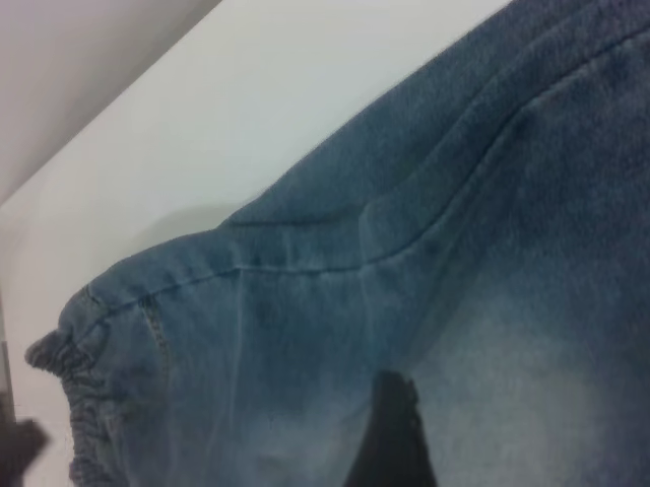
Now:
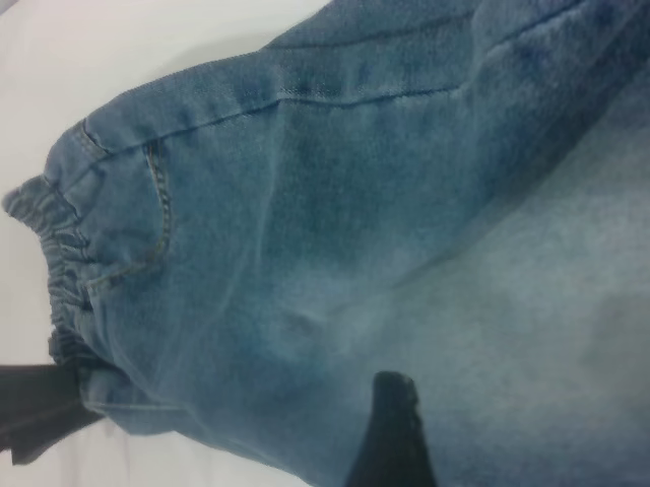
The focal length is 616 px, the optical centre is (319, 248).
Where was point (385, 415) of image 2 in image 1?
on the gripper
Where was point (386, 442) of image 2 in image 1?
on the gripper
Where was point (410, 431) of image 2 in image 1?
on the gripper
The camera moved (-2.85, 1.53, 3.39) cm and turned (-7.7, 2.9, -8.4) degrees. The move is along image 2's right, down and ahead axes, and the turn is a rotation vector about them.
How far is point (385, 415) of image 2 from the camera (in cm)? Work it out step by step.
In image 1: it moves with the camera, so can't triangulate
Depth ≈ 10.5 cm
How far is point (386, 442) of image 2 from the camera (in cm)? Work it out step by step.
In image 1: it moves with the camera, so can't triangulate
Depth ≈ 9.6 cm
